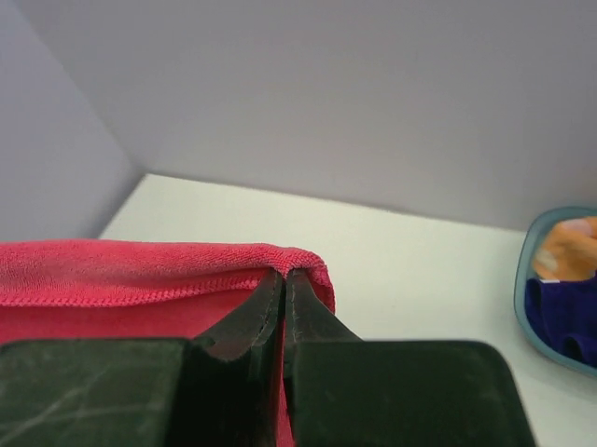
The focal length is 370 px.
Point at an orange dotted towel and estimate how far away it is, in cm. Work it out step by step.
Position in the image: (564, 247)
Opposite edges: (564, 222), (564, 280)
Apparent size = 280 − 222 = 58 px
True size ≈ 8.7 cm
Distance from the camera = focal length × true size ÷ apparent size = 370 × 8.7 ÷ 58 = 55.5 cm
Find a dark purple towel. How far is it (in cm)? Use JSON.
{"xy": [569, 317], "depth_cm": 48.1}
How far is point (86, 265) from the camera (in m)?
0.17
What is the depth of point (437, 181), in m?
0.62
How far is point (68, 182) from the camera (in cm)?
75.9
